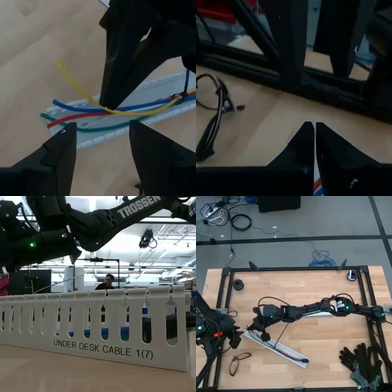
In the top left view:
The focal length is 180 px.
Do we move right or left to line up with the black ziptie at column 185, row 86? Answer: Going by the photo, right.
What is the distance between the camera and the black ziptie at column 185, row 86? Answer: 0.299 m, roughly.
